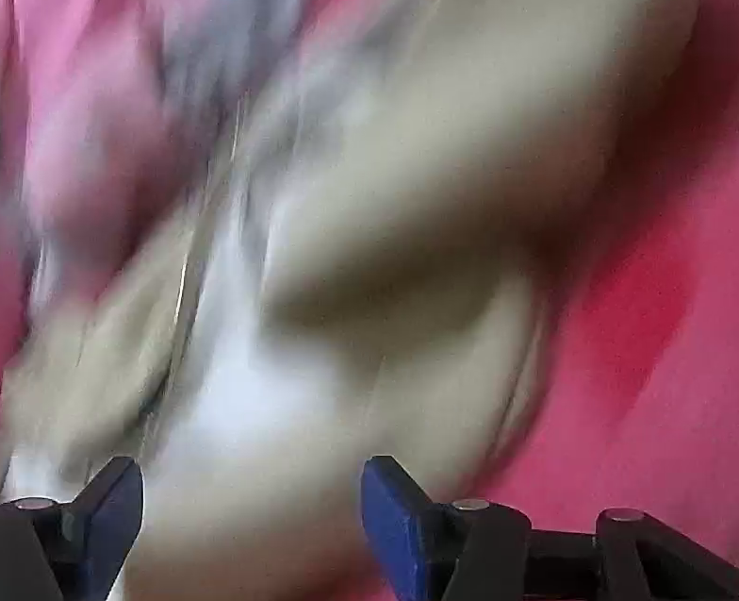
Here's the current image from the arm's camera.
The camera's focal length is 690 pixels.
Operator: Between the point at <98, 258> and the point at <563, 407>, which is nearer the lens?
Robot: The nearer one is the point at <563, 407>.
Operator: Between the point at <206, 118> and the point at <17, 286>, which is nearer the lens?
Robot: The nearer one is the point at <206, 118>.
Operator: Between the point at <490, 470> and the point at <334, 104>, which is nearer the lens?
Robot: The nearer one is the point at <490, 470>.
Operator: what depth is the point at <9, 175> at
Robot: 73.7 centimeters.
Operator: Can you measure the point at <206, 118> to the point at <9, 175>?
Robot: I'd say 29.1 centimeters.
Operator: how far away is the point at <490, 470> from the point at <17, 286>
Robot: approx 72.2 centimeters
